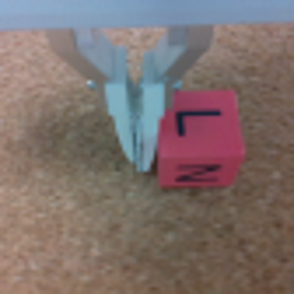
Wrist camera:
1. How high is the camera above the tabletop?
The camera is at 17.1 centimeters.
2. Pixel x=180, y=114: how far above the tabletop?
Its height is 2.4 centimeters.
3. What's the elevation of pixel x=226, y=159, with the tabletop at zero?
Its height is 1.9 centimeters.
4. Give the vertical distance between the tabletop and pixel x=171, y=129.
Its height is 2.4 centimeters.
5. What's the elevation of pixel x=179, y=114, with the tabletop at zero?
It's 2.4 centimeters up.
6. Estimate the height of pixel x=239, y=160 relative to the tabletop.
Its height is 1.7 centimeters.
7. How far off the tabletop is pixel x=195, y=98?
It's 2.5 centimeters up.
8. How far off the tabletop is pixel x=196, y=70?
Its height is 0.0 centimeters.
